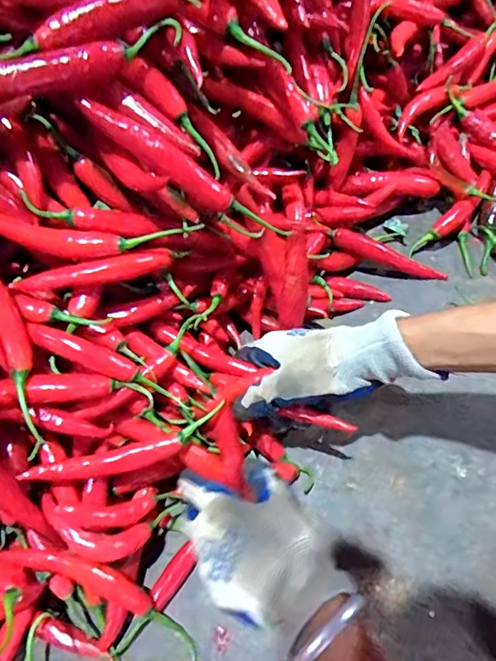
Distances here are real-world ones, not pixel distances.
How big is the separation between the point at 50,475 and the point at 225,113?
0.321 m

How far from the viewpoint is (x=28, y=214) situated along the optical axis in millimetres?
339

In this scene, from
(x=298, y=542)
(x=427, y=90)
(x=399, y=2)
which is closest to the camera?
(x=298, y=542)

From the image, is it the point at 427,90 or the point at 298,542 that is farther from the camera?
the point at 427,90

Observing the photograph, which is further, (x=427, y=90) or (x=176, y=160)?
(x=427, y=90)

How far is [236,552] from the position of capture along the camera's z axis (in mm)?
314

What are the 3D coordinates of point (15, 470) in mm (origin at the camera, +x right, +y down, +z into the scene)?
(-177, 107, 363)

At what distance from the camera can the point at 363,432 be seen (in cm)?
44.2

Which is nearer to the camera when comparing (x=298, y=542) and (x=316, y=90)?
(x=298, y=542)

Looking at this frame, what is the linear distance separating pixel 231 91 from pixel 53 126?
0.464 ft

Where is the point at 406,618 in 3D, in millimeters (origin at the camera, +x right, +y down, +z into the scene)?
(128, 232, 384)

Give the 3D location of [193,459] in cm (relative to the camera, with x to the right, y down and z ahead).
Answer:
(-4.3, 10.3, 38.2)

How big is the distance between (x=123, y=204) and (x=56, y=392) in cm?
14.8

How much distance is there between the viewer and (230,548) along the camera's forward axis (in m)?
0.315

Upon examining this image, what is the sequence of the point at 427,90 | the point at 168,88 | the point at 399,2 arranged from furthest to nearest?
1. the point at 427,90
2. the point at 399,2
3. the point at 168,88

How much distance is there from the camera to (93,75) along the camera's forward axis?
312 mm

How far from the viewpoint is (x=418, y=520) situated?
41.4 cm

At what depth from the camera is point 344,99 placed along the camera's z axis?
44.6 cm

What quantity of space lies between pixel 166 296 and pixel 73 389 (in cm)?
10.7

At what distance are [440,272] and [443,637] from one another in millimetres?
330

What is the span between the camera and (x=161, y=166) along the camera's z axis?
335 mm

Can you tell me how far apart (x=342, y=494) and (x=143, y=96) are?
35.9cm

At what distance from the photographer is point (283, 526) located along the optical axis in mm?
317
